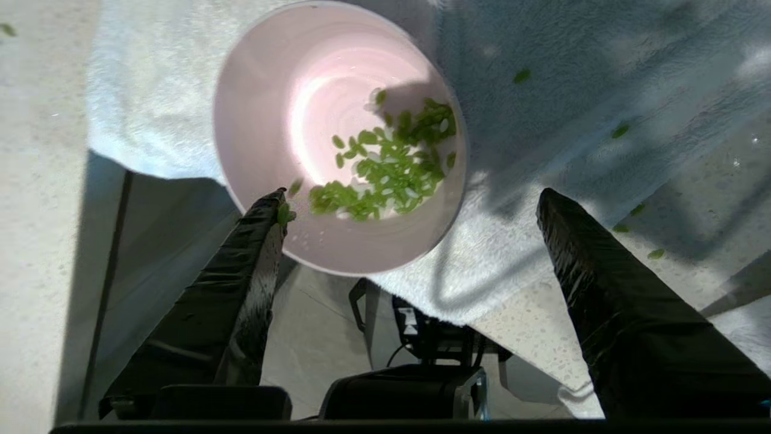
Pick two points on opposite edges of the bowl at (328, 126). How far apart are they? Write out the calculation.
Real size: about 12.9 cm
Edge pixels: (240, 40), (442, 237)
Size in pixels = sqrt((442 - 240)^2 + (237 - 40)^2) = 282 px
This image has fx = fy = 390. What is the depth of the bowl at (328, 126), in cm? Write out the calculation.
Distance from the camera = focal length * real size / size in pixels = 390 * 12.9 / 282 = 17.8 cm
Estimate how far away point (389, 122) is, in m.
0.196
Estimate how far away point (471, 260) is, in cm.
22.3
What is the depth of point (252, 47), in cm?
17.3
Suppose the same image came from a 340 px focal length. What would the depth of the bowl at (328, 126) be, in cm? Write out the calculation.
Distance from the camera = focal length * real size / size in pixels = 340 * 12.9 / 282 = 15.6 cm
